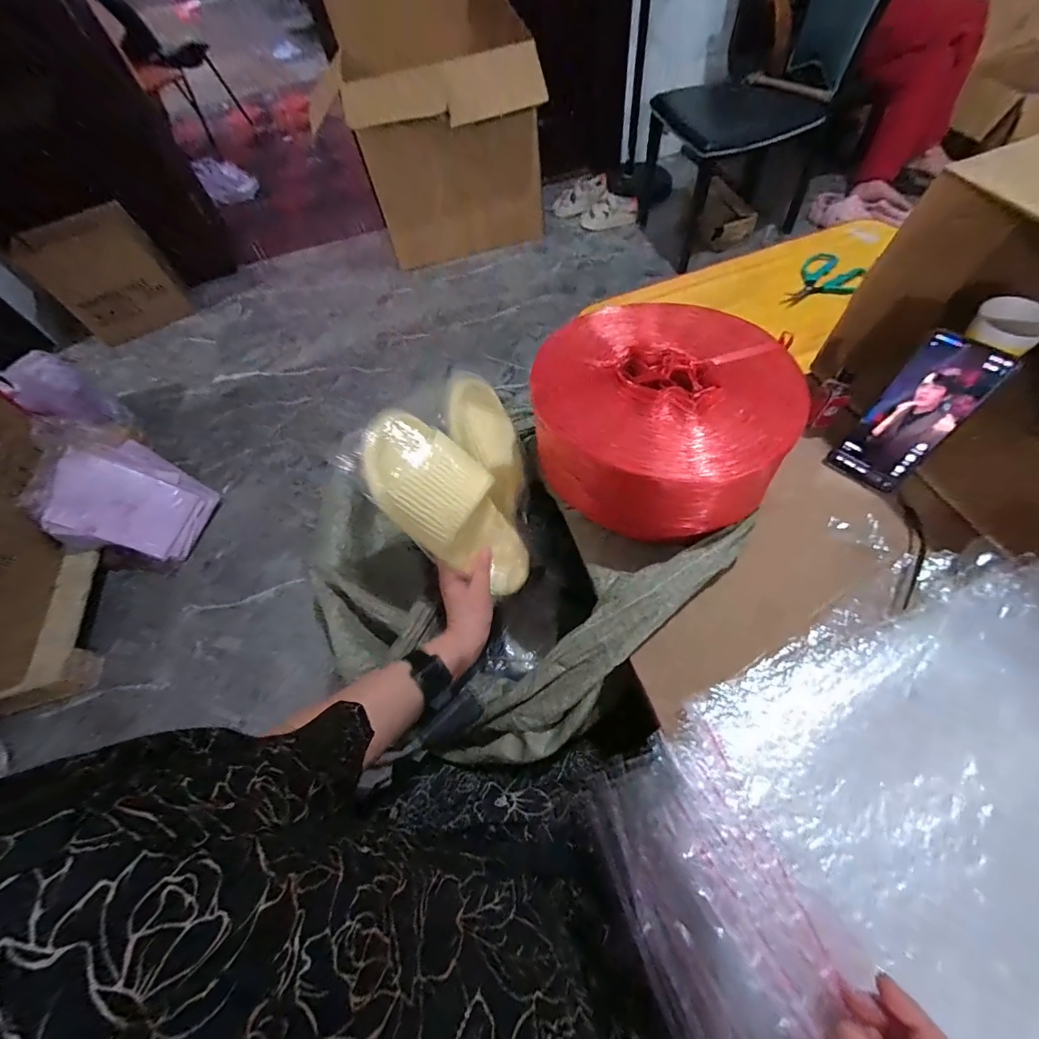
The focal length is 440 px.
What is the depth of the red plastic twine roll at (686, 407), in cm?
51.4
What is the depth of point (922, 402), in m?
0.463
